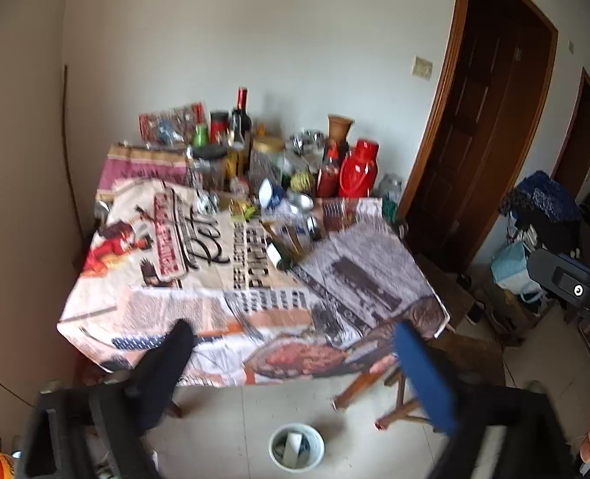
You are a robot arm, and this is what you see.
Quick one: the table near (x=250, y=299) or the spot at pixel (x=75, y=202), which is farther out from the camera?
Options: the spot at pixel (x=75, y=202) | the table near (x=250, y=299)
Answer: the spot at pixel (x=75, y=202)
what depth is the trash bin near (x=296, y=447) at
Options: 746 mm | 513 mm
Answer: 746 mm
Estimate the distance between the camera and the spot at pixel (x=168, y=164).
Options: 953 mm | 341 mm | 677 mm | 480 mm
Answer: 677 mm
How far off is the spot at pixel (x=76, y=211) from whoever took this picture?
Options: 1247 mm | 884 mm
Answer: 884 mm
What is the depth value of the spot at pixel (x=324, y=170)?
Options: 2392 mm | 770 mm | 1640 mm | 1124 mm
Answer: 770 mm
